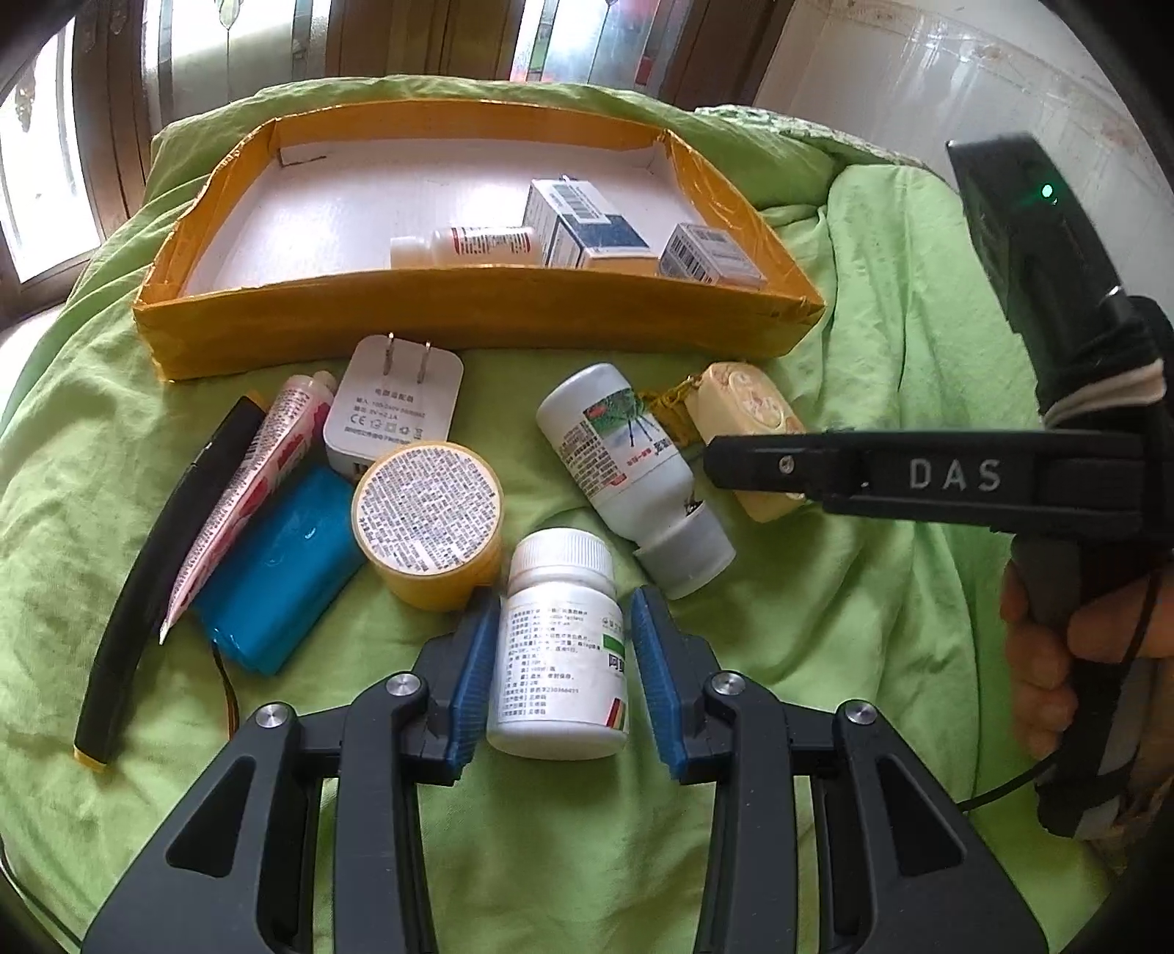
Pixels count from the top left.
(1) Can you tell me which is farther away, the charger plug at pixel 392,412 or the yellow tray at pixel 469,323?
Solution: The yellow tray is deeper.
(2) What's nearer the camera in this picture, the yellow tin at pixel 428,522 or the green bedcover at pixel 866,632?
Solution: Closer: the yellow tin
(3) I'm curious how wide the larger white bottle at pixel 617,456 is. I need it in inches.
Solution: My estimate is 1.3 in.
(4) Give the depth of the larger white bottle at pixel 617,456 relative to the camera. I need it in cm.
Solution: It's about 13.7 cm away.
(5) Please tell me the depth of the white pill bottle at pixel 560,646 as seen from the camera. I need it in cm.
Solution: Close to 9.2 cm.
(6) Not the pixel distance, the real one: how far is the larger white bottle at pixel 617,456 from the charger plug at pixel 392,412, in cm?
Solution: It's about 7.2 cm.
